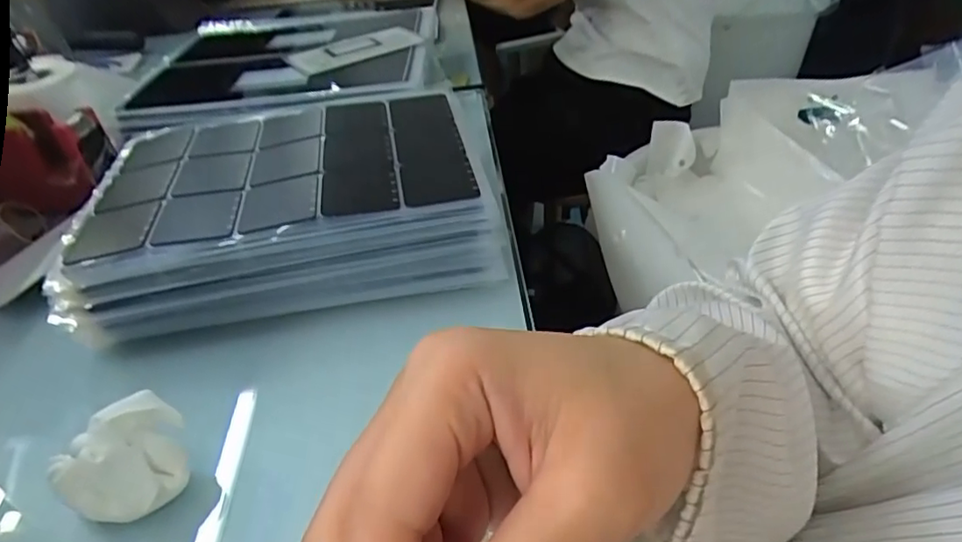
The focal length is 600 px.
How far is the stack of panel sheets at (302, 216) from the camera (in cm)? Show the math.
Endpoints: (43, 285), (502, 210)
Physical span ≈ 35.6 cm
Span in the image = √((502 - 43)² + (285 - 210)²) = 465 px
Distance = focal length · physical span / span in the image = 600 · 35.6 / 465 = 45.9 cm
